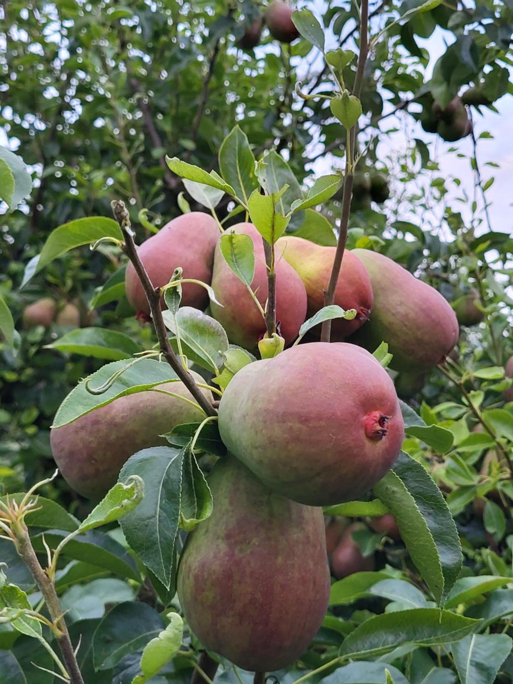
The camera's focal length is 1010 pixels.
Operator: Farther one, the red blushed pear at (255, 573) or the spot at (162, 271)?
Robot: the spot at (162, 271)
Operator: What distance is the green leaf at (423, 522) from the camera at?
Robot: 47 cm
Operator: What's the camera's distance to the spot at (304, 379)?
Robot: 41 cm
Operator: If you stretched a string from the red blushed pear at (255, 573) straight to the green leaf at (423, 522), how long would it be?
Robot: 8 cm
